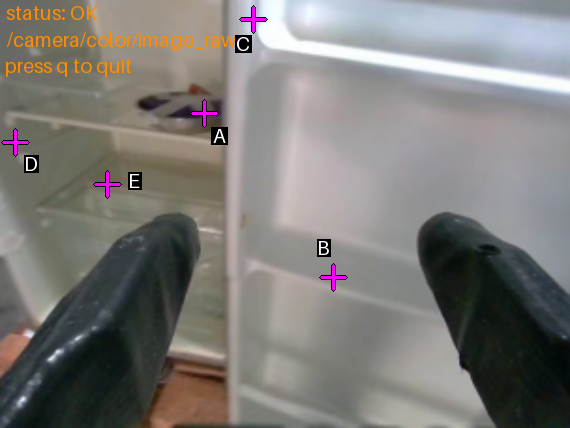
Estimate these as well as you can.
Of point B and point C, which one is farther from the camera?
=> point B
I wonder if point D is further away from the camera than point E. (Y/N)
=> N
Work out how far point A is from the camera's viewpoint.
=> Maybe 54.1 centimeters.
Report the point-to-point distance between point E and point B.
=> Estimated: 63.8 centimeters.
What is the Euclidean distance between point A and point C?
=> My estimate is 31.6 centimeters.
